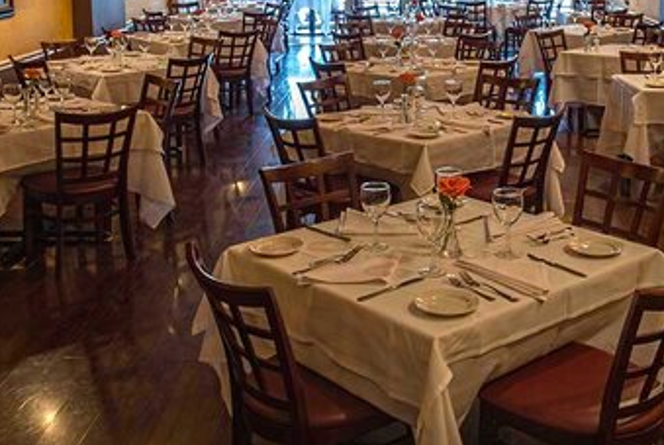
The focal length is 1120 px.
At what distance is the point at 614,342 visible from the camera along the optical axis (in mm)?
3972

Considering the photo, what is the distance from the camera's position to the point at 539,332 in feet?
11.8

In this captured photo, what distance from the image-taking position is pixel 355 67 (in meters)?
9.63

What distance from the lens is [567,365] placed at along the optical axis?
12.2ft

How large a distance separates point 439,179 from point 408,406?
827 millimetres

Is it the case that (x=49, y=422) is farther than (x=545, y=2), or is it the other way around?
(x=545, y=2)

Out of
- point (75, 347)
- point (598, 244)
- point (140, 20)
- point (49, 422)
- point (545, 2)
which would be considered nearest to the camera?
point (598, 244)

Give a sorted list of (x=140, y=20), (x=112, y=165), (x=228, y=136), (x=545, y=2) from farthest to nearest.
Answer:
(x=545, y=2) → (x=140, y=20) → (x=228, y=136) → (x=112, y=165)

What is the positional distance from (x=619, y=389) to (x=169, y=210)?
4.70 metres

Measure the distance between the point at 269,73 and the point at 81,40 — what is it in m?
3.56

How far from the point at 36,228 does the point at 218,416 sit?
9.17ft

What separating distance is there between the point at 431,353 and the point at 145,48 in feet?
30.3

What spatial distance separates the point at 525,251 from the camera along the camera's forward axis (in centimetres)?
395

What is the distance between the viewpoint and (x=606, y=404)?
129 inches

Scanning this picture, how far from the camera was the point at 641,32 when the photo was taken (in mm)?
12447

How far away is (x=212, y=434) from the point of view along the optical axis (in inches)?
179

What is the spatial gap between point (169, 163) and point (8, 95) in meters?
2.10

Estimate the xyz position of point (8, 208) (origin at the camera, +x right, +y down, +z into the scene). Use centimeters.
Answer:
(-207, -9, 744)

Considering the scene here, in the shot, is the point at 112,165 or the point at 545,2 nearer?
the point at 112,165

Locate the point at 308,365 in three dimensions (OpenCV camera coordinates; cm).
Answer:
(-8, 48, 377)

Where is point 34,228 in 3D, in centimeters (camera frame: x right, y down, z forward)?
(-180, 4, 702)

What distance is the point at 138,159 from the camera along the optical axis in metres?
7.44

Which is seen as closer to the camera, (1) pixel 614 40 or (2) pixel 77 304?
(2) pixel 77 304
